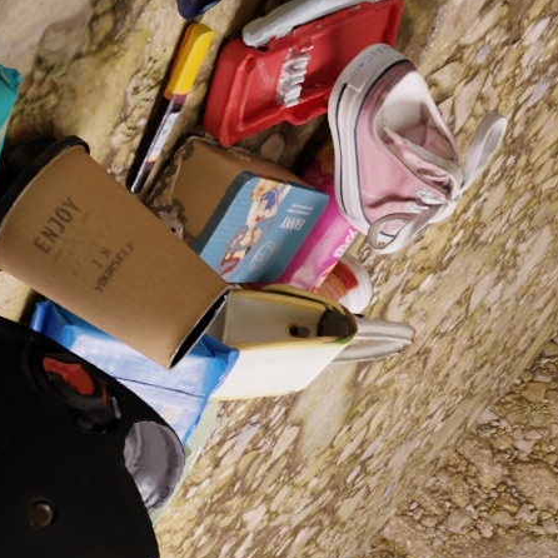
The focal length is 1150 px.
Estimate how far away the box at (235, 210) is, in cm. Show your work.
Edge pixels: (164, 169), (295, 255)
Actual span across the line of sight: about 11.7 cm
Span in the image = sqrt((295 - 164)^2 + (255 - 169)^2) = 157 px
Distance = focal length * actual span / span in the image = 1150 * 11.7 / 157 = 85.7 cm
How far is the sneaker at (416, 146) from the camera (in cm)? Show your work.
Edge pixels: (425, 81), (342, 214)
Actual span across the line of sight: about 11.7 cm
Span in the image = sqrt((425 - 342)^2 + (214 - 81)^2) = 157 px
Distance = focal length * actual span / span in the image = 1150 * 11.7 / 157 = 85.7 cm
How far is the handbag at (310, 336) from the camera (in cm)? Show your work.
Edge pixels: (218, 340), (409, 325)
Actual span across the line of sight: about 15.9 cm
Span in the image = sqrt((409 - 218)^2 + (340 - 325)^2) = 192 px
Distance = focal length * actual span / span in the image = 1150 * 15.9 / 192 = 95.2 cm
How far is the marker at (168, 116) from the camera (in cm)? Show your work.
Edge pixels: (202, 23), (136, 193)
Actual span across the line of sight: about 11.7 cm
Span in the image = sqrt((202 - 136)^2 + (193 - 23)^2) = 182 px
Distance = focal length * actual span / span in the image = 1150 * 11.7 / 182 = 73.9 cm
